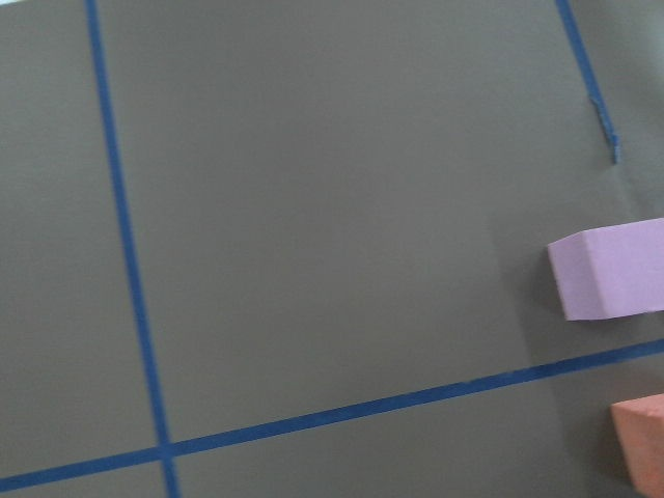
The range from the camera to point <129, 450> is 364 millimeters.
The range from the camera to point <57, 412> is 370 millimeters.
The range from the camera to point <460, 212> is 385 millimeters.
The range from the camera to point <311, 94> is 406 millimeters.
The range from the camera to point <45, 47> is 421 millimeters.
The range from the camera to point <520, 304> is 371 millimeters.
